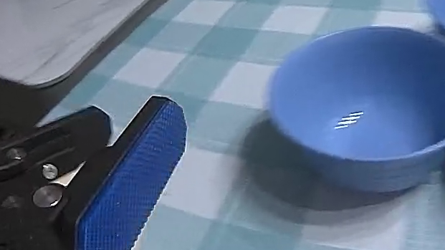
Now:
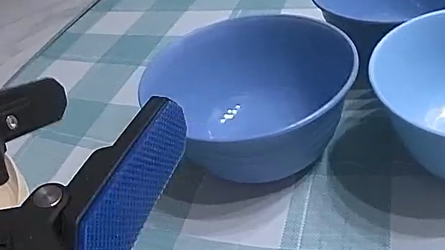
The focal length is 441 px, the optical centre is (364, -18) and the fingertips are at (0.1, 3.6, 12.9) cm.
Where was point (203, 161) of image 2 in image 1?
[321, 169]
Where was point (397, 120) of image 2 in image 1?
out of view
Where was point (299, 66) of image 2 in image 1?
[421, 82]
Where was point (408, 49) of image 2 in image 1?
out of view
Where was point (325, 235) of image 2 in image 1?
[440, 243]
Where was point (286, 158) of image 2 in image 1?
[418, 173]
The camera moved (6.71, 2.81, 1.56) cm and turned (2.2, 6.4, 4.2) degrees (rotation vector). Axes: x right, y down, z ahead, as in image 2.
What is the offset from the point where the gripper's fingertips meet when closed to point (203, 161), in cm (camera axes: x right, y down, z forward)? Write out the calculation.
In image 1: (321, 169)
Lens distortion: too large to triangulate
Estimated depth ≈ 26.4 cm
Right of the camera ≈ -10.8 cm
Down from the camera ≈ 12.0 cm
From the fingertips = (right, down, depth) - fingertips = (-10.8, 12.0, 26.4) - (0.1, 3.6, 12.9) = (-10.9, 8.4, 13.5) cm
Would the fingertips close on that exact spot? no
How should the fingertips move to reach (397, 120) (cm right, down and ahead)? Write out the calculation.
In image 1: out of view, so can't triangulate
Estimated depth ≈ 25.9 cm
Right of the camera ≈ 2.0 cm
Down from the camera ≈ 8.4 cm
From the fingertips = (right, down, depth) - fingertips = (2.0, 8.4, 25.9) - (0.1, 3.6, 12.9) = (1.9, 4.8, 13.0) cm
Would the fingertips close on that exact spot? no
